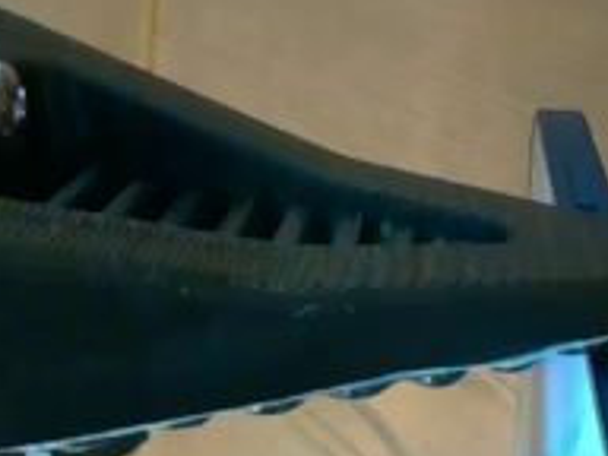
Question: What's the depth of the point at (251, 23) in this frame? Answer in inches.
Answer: Close to 24.1 in.

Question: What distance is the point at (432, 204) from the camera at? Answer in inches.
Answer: The camera is 3.6 in from the point at (432, 204).

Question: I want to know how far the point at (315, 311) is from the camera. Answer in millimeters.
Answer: That's 76 mm.

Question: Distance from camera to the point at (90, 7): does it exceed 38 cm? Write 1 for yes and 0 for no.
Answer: 1

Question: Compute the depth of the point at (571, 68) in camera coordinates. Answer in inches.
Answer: I'd estimate 14.3 in.

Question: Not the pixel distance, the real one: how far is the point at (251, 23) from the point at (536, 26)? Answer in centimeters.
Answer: Looks like 26.0 cm.

